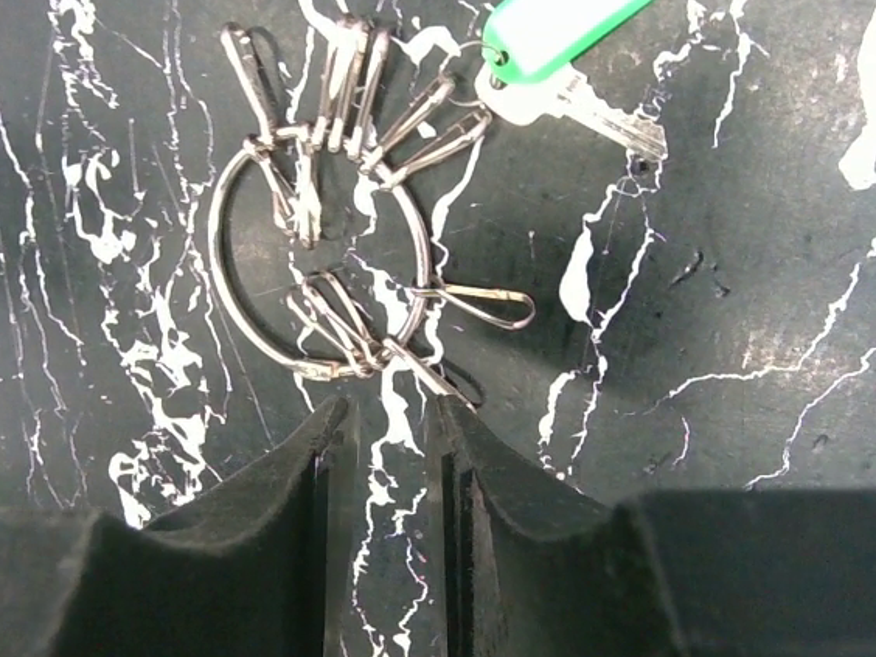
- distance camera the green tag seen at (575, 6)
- 5.9 inches
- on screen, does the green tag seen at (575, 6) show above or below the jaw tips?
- above
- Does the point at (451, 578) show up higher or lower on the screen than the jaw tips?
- lower
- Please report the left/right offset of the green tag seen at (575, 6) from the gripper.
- 2.0 inches to the right
